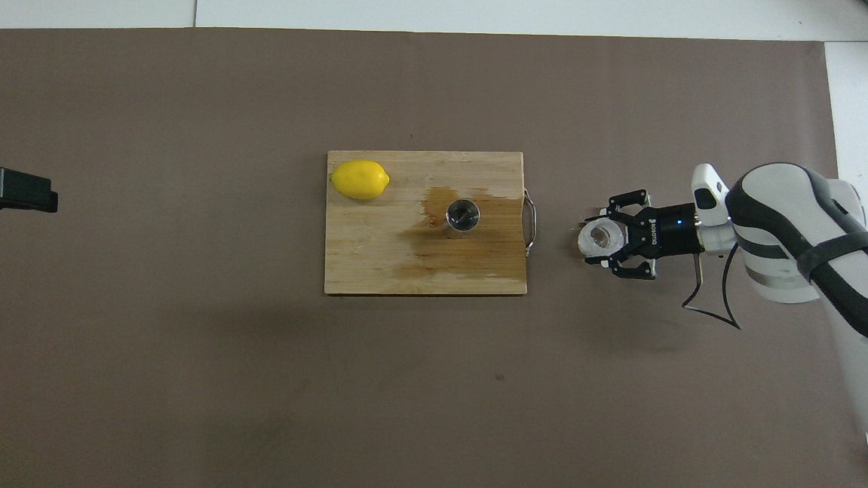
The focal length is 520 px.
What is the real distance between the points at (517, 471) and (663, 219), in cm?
45.6
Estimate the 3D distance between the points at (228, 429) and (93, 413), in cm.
21.4
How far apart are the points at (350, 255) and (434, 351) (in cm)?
21.1
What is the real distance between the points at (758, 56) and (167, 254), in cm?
109.3
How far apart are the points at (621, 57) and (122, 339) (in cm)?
98.6
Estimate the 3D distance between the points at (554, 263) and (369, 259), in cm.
31.5
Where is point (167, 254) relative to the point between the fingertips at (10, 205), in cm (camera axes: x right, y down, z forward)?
1.9, 6.5, 31.4
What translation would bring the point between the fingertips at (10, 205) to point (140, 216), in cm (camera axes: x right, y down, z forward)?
-3.6, 0.1, 33.2
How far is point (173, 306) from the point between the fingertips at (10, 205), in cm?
34.3
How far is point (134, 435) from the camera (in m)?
0.821
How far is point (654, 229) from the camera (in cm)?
78.7
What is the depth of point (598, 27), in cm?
94.0
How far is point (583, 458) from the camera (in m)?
0.834
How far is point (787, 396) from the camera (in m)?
0.852
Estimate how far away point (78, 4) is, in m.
0.937
